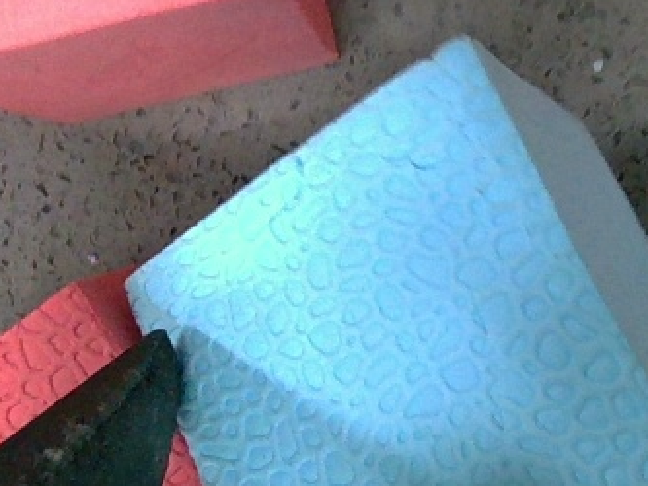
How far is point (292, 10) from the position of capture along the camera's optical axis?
4.55 inches

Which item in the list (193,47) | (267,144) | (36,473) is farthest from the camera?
(267,144)

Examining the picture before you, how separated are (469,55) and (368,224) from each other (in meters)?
0.023

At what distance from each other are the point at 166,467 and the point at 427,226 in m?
0.045

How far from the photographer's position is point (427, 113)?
89 millimetres

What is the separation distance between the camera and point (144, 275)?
108 millimetres

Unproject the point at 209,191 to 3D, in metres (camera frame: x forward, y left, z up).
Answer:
(0.164, 0.023, 0.011)

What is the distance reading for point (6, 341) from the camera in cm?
10.7

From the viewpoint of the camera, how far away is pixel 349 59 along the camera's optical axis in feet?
0.523

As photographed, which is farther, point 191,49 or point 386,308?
point 191,49

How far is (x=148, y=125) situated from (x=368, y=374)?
0.092 m

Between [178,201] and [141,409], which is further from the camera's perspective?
[178,201]

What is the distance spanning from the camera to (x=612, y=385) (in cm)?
7.9

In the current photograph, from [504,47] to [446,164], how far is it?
77 mm

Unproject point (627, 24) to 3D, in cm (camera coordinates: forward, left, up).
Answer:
(15.1, -6.2, 4.5)

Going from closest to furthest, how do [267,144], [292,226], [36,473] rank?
1. [36,473]
2. [292,226]
3. [267,144]

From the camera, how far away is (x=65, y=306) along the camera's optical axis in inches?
4.20

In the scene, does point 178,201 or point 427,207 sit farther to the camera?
point 178,201

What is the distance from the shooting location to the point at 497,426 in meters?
0.085

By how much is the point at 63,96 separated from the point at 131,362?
6.4 centimetres

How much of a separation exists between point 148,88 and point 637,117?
9.6cm

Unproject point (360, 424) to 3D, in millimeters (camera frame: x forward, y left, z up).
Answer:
(93, -5, -22)

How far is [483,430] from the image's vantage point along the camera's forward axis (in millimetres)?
86
